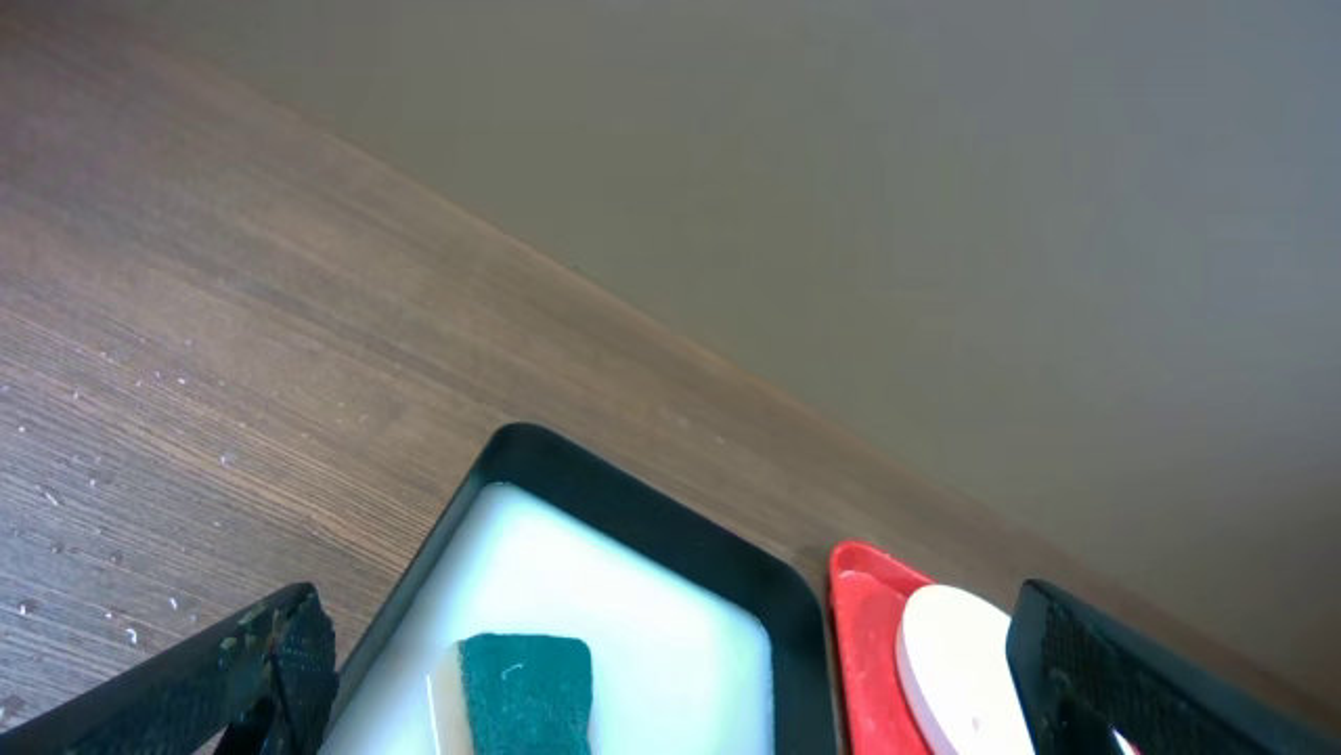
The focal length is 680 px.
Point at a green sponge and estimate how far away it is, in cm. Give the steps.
Pixel: (510, 684)
Opposite edges: (430, 694), (591, 694)
Size in pixels = 591 − 430 = 161 px
Physical size ≈ 5.8 cm
Distance = focal length × physical size / size in pixels = 680 × 5.8 / 161 = 24.5 cm
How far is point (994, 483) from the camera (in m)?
0.691
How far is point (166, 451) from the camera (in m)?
0.259
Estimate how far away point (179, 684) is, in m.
0.067
